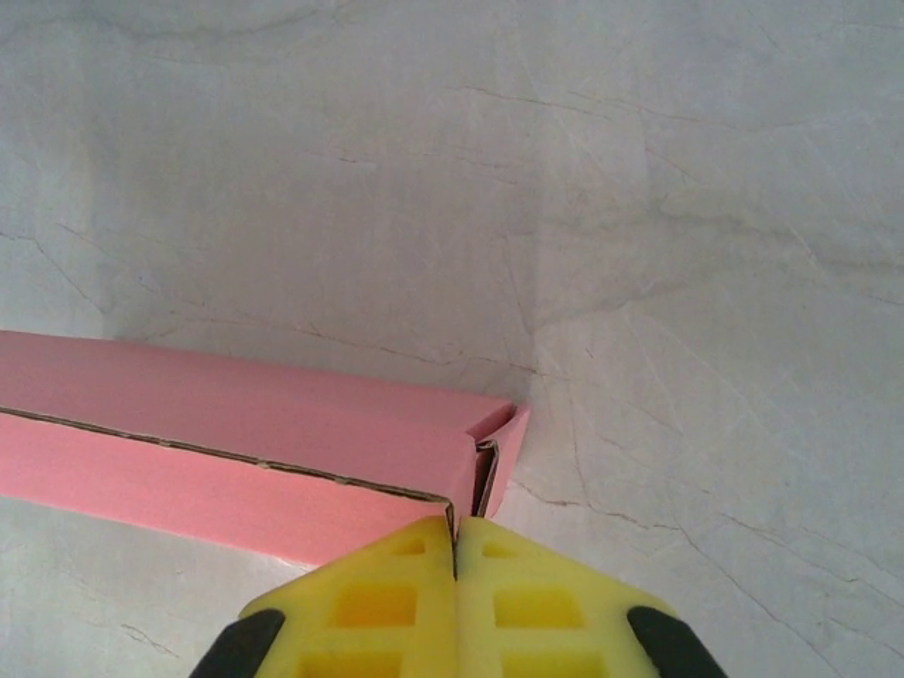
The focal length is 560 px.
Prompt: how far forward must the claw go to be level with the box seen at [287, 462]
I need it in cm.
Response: 1.5

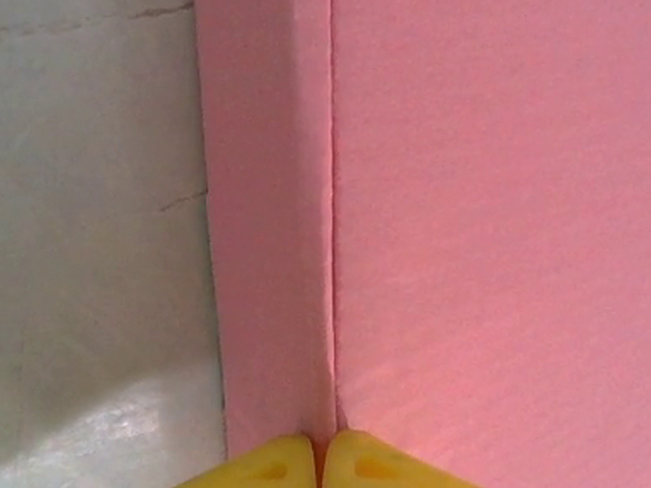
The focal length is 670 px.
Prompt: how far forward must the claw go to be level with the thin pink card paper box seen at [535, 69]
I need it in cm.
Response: 4.3

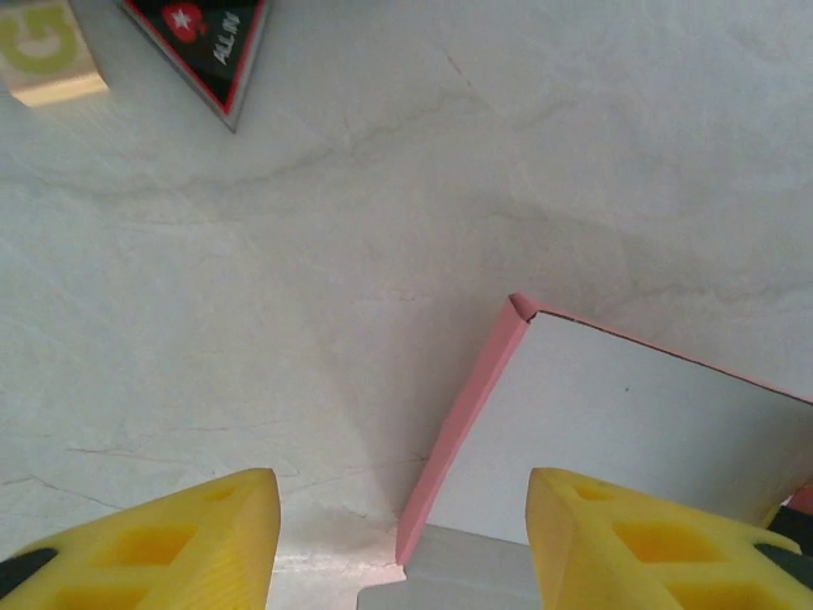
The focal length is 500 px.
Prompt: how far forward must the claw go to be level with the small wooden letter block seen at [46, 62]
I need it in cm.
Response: 13.3

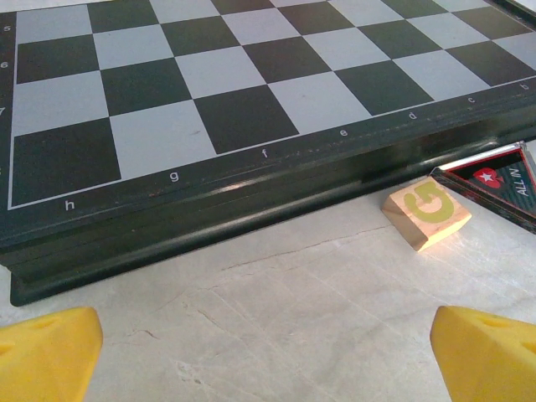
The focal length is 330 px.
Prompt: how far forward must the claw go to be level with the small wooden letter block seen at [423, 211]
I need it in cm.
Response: 7.5

